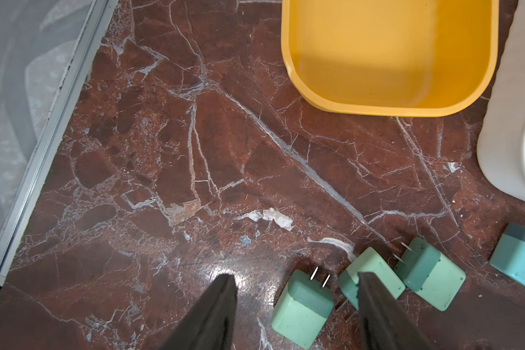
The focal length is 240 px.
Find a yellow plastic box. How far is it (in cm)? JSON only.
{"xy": [388, 28], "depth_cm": 24.1}
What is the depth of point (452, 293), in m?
0.215
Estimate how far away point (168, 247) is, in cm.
23.2
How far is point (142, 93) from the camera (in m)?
0.236
